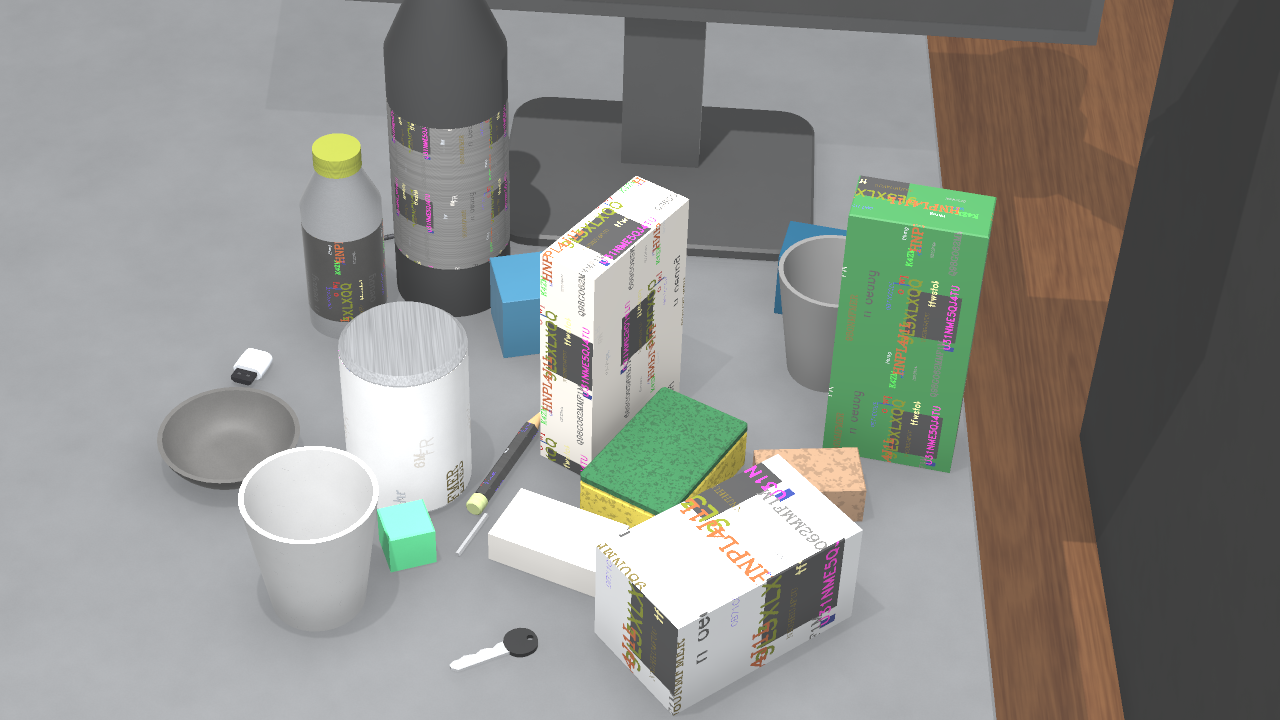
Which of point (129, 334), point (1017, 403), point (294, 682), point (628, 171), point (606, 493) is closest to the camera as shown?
point (294, 682)

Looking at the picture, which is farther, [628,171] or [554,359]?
[628,171]

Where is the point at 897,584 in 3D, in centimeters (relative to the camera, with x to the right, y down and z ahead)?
(14.9, 13.0, 126.6)

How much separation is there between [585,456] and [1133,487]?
0.975 meters

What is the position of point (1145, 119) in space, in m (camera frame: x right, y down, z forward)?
(0.672, -0.320, 2.905)

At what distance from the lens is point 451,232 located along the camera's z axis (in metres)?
1.391

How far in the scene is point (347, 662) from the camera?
121.0cm

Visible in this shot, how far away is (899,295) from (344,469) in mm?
331

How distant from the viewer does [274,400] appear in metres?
1.337

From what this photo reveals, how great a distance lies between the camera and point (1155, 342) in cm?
207.2

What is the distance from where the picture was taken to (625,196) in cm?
127.8

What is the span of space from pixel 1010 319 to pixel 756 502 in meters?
1.426

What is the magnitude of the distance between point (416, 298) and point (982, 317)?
4.181 ft

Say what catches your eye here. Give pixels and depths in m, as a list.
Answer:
- sponge (663, 459): 1.290 m
- box (551, 540): 1.254 m

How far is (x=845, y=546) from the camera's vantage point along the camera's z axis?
1.198m

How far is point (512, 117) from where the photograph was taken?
5.286ft

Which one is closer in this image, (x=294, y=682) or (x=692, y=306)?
(x=294, y=682)

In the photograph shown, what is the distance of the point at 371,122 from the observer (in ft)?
5.254
